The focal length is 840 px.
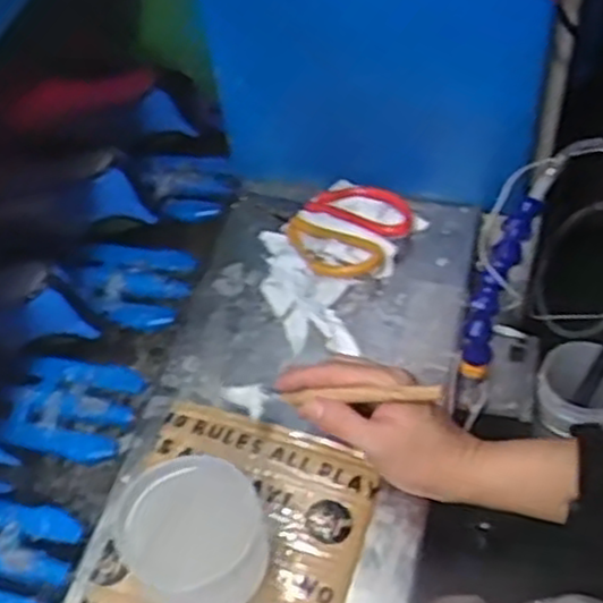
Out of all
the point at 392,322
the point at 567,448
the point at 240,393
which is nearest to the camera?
the point at 567,448

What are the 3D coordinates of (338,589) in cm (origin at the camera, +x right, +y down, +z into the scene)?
(2.5, 19.9, 58.8)

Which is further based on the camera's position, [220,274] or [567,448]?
[220,274]

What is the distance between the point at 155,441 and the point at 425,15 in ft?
1.474

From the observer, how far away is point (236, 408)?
26.06 inches

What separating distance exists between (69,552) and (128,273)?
0.290 meters

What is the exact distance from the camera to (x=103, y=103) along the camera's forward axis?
94.6cm

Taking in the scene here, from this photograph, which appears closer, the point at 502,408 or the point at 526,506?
the point at 526,506

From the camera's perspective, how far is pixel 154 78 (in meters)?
0.901

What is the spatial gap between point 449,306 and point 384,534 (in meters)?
0.210

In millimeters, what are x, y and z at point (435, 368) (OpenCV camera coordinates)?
(110, 55, 697)

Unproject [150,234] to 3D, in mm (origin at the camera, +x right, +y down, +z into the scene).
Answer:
(-159, -71, 877)

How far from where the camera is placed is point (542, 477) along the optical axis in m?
0.575

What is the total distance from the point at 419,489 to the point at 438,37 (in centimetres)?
43.5

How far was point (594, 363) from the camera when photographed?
743 mm

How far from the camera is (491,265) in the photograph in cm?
65.7

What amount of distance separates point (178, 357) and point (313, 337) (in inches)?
4.74

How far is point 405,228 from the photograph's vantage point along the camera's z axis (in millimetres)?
794

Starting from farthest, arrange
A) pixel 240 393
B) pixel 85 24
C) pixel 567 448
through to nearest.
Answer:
pixel 85 24 → pixel 240 393 → pixel 567 448

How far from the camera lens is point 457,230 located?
796mm

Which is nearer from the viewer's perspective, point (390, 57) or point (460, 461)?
point (460, 461)

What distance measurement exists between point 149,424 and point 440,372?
0.243m

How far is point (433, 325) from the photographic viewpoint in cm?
71.8
